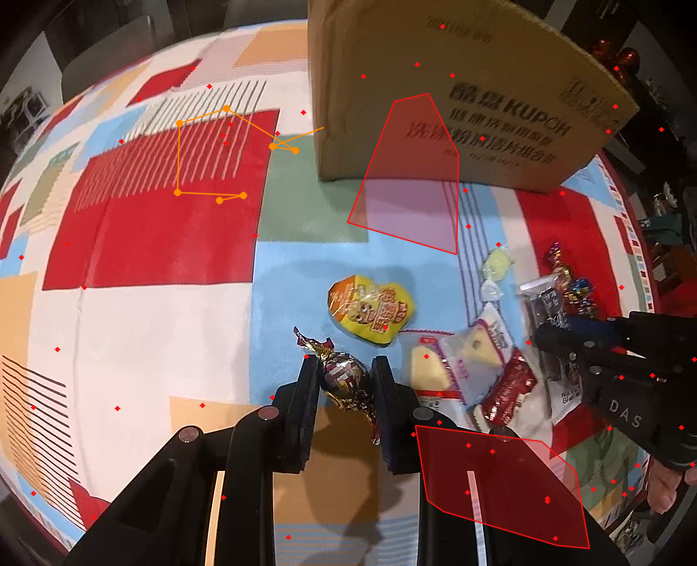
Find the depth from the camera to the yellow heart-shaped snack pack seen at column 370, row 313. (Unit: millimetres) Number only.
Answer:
141
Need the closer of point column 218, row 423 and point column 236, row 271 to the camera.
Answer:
point column 218, row 423
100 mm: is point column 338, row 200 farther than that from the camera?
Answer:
yes
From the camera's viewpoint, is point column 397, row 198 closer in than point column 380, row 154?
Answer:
no
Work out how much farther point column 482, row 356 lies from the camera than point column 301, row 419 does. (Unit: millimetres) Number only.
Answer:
63
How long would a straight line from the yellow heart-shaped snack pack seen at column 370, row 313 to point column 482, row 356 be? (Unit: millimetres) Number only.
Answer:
73
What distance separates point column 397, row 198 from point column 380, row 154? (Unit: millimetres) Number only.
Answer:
37
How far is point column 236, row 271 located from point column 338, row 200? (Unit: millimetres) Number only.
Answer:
82
